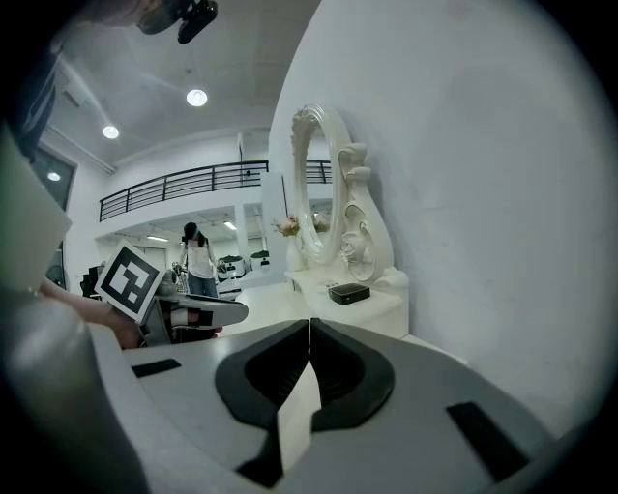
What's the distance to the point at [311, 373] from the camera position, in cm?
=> 18.5 cm
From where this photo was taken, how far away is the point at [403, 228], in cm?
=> 26.2 cm
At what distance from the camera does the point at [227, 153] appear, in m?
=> 3.729 m
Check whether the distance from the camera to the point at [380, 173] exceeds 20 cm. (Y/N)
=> Y
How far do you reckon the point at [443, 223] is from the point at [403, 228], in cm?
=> 8.3 cm
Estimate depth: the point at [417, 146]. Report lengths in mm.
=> 194 mm
